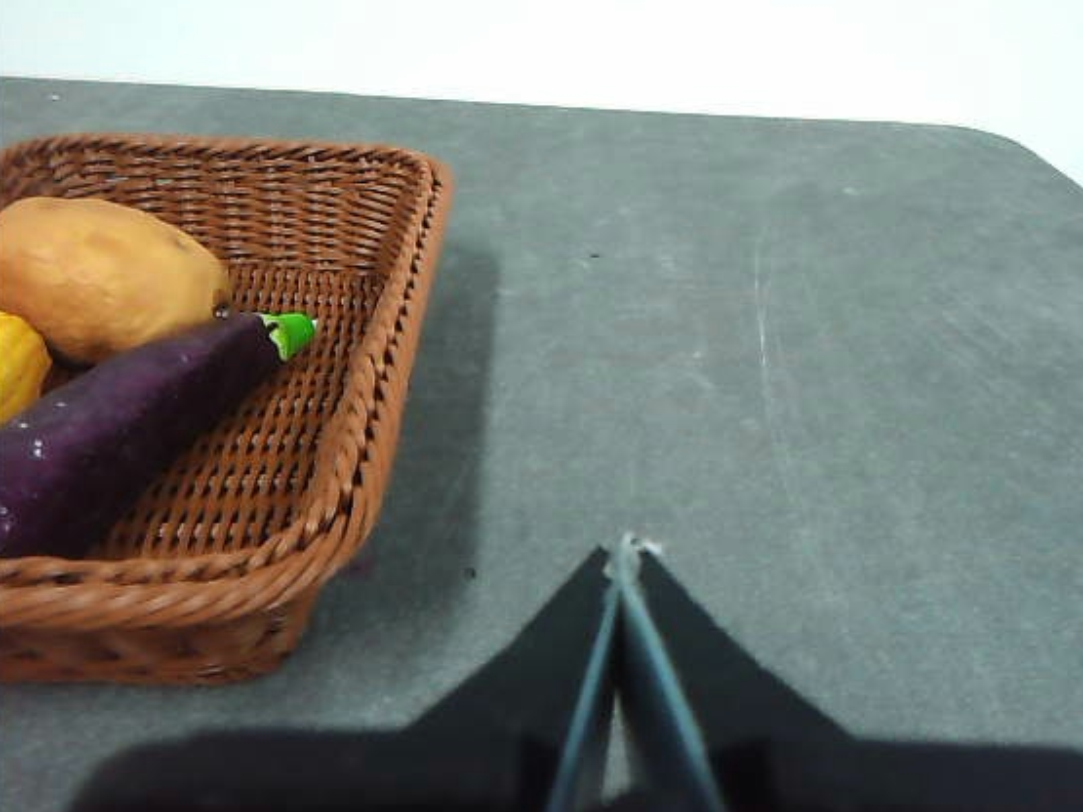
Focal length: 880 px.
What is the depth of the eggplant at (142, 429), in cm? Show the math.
Actual size: about 3.6 cm
Edge pixels: (88, 372), (173, 461)
Size in pixels = sqrt((173 - 88)^2 + (461 - 372)^2) = 123 px
Depth = focal length * actual size / size in pixels = 880 * 3.6 / 123 = 25.8 cm
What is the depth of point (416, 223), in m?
0.35
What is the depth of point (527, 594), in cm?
28.0
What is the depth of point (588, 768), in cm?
9.4
